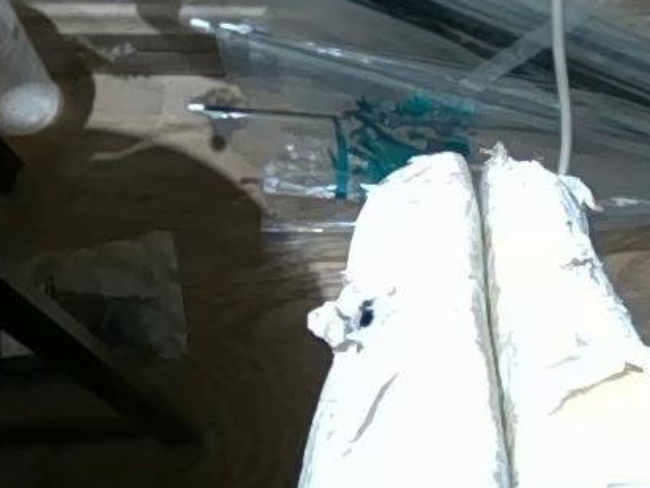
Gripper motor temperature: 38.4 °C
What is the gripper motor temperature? 38.4 °C
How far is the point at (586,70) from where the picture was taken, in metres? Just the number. 0.665
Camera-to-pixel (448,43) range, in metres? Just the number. 0.690
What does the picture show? Two white-wrapped gripper fingers reach over a wooden surface with clear plastic, a teal patch and a pale cable, with dark shadows on the left.
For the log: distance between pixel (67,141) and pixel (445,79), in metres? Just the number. 0.344
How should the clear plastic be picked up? Pinch a loose edge gently and lift slowly so it doesn't tear or snag on the cable.
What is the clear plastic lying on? A brown wooden surface.
